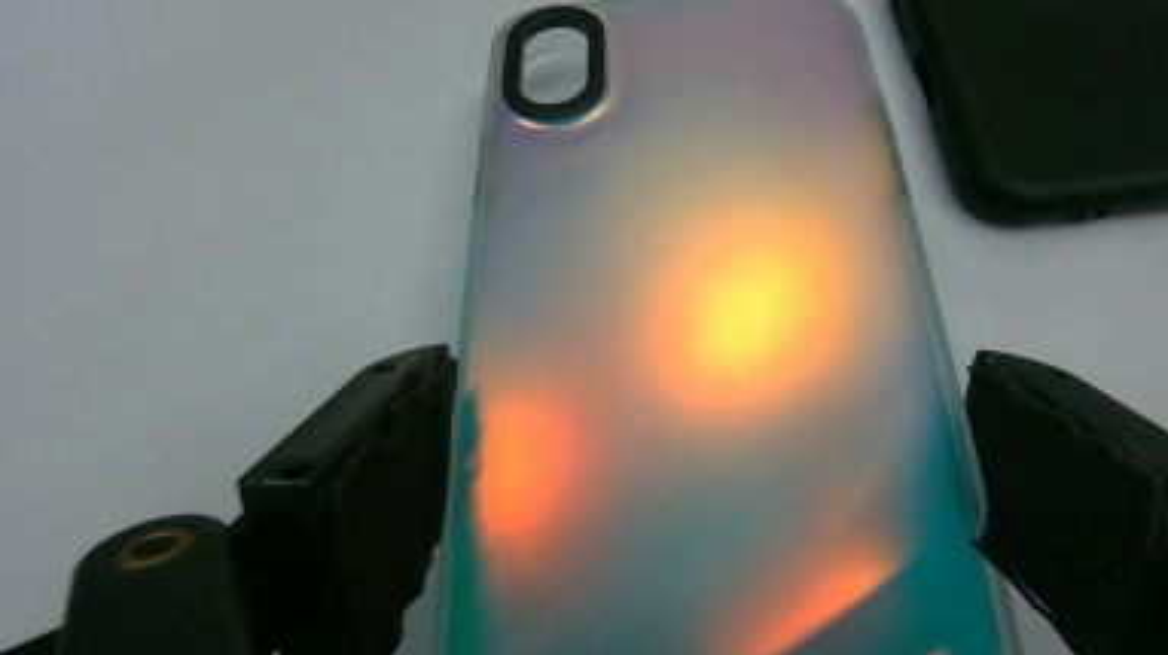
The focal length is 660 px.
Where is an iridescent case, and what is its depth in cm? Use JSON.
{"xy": [721, 577], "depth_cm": 7.7}
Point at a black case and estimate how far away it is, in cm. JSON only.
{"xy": [1111, 102], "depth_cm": 13.5}
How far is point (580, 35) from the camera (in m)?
0.12
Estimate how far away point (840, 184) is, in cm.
9.9
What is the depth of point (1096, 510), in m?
0.07
